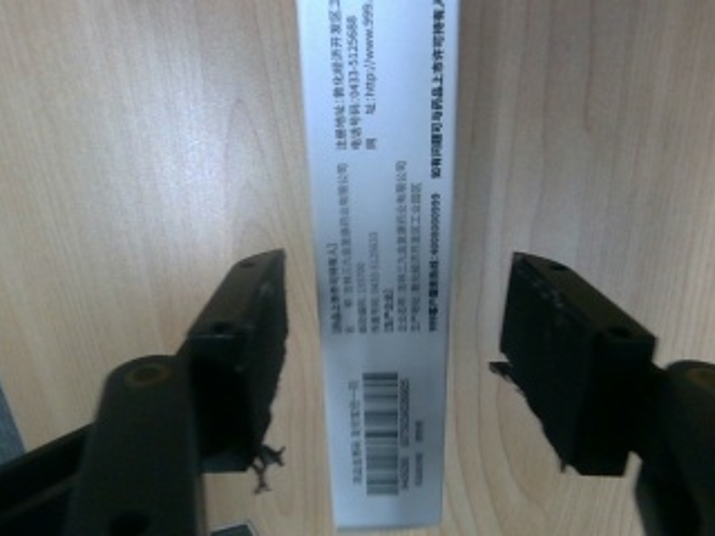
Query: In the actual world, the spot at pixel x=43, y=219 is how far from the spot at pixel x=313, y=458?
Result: Measured in 3D, the distance from the spot at pixel x=43, y=219 to the spot at pixel x=313, y=458 is 6 inches.
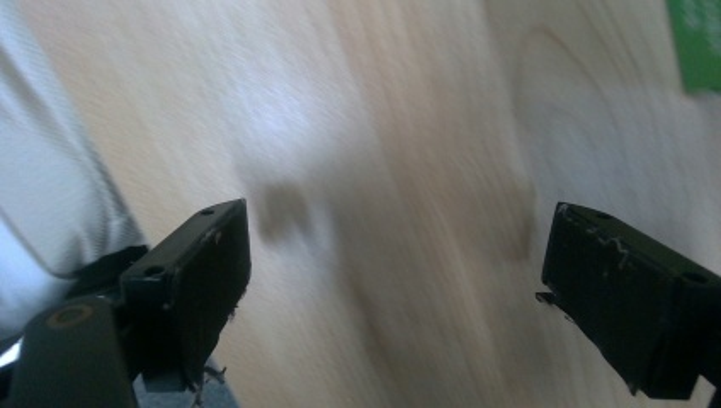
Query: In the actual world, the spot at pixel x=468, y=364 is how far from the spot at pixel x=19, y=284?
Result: Measured in 3D, the distance from the spot at pixel x=468, y=364 to the spot at pixel x=19, y=284 is 9 inches.
